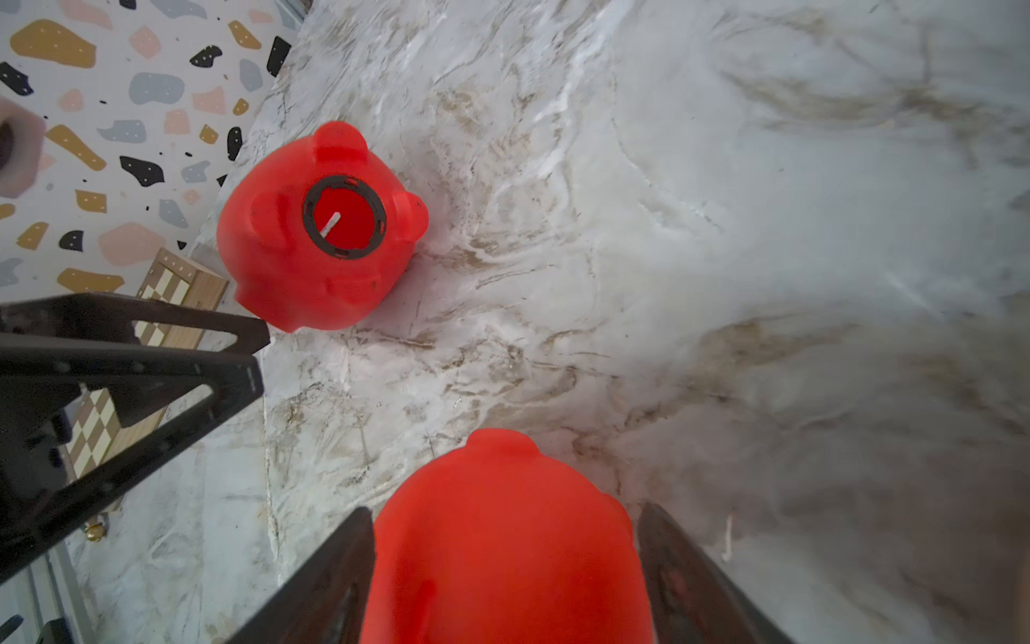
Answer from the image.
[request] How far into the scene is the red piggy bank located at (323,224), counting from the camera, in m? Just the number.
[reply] 0.209
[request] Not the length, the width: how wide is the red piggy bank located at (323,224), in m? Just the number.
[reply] 0.112
